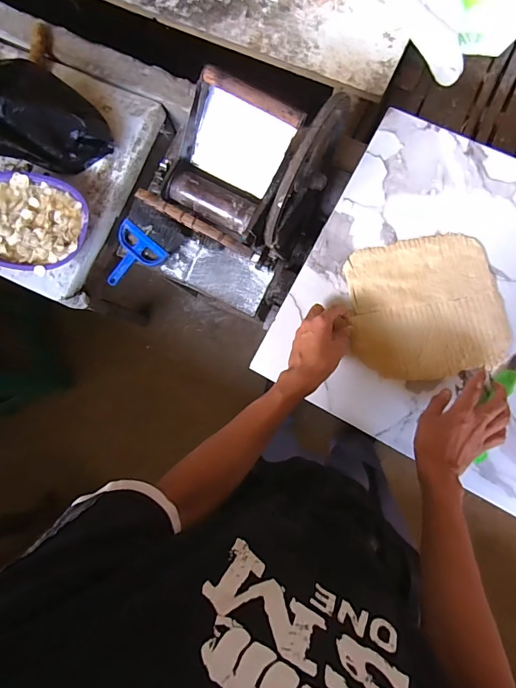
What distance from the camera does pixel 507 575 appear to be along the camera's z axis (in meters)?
1.411

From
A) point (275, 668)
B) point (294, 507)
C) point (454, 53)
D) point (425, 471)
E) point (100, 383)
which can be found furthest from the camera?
point (100, 383)

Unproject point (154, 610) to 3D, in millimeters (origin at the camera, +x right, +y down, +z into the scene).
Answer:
(-66, 169, 261)

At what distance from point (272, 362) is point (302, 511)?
26.2 centimetres

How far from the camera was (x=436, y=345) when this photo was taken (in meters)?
0.605

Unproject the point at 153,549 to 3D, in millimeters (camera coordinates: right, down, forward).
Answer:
(-80, 155, 307)

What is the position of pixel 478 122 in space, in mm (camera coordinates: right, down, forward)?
(587, -592, 1015)

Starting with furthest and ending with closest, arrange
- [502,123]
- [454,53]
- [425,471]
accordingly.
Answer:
[502,123], [454,53], [425,471]

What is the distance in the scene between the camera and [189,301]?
1511mm

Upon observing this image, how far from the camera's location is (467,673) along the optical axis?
37.2 cm

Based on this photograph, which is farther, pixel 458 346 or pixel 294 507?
pixel 458 346

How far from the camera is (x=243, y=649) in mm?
264

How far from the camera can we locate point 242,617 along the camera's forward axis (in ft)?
0.945

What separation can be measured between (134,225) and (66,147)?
225mm

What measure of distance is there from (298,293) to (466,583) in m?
0.422

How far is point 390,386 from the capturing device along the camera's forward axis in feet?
2.013

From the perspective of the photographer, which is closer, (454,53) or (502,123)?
(454,53)

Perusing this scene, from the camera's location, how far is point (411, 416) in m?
0.608

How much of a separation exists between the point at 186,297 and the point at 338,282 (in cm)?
97.0

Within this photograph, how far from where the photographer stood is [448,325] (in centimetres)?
60.5

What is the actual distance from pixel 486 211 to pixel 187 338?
114.4cm

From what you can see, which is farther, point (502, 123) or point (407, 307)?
point (502, 123)

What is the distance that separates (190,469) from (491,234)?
1.869 feet
